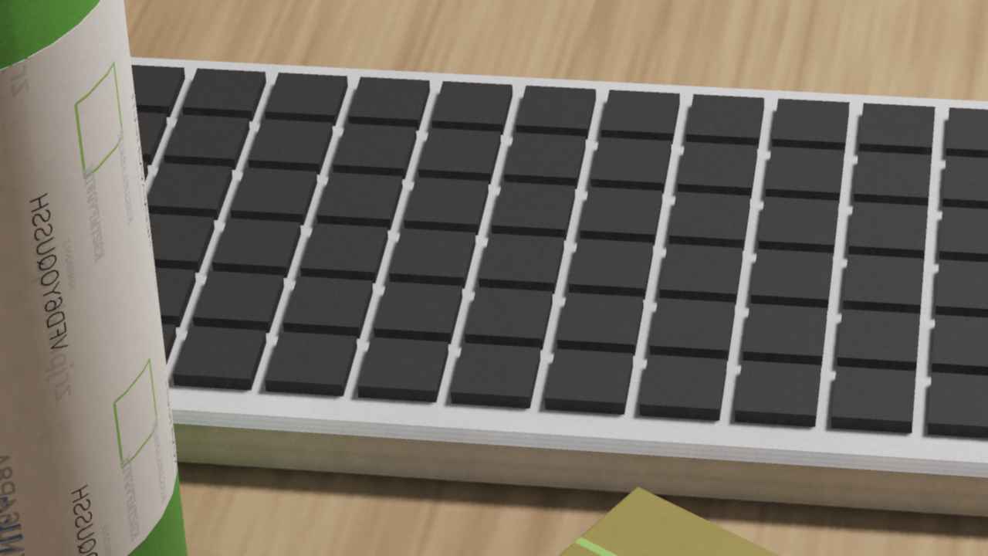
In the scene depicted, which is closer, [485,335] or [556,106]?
[485,335]

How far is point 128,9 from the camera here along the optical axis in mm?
831

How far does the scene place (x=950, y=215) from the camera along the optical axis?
0.72 m

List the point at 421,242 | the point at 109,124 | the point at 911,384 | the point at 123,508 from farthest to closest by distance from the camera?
the point at 421,242, the point at 911,384, the point at 123,508, the point at 109,124

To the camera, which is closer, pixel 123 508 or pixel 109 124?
pixel 109 124

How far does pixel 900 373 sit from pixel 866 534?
0.04 meters

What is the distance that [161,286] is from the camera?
71.2 centimetres

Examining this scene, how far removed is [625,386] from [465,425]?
0.03 m

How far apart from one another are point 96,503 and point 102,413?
1.8 cm

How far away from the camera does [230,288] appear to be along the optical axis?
0.71 meters

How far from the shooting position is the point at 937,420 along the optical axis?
2.192 ft

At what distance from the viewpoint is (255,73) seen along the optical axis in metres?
0.78

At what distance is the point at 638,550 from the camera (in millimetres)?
623

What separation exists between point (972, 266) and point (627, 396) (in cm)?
8.2

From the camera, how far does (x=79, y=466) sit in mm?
589

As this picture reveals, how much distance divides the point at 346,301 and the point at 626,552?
10.9 centimetres

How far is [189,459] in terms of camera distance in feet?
2.26

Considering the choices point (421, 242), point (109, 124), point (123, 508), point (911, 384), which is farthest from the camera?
point (421, 242)

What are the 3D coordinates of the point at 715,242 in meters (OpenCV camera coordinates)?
(0.047, -0.008, 0.719)

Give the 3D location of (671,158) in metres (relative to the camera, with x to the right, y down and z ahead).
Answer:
(0.039, -0.026, 0.748)

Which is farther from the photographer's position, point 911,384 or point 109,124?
point 911,384

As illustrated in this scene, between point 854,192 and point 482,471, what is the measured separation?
0.11m

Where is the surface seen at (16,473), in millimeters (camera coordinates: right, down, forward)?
(-82, 34, 582)
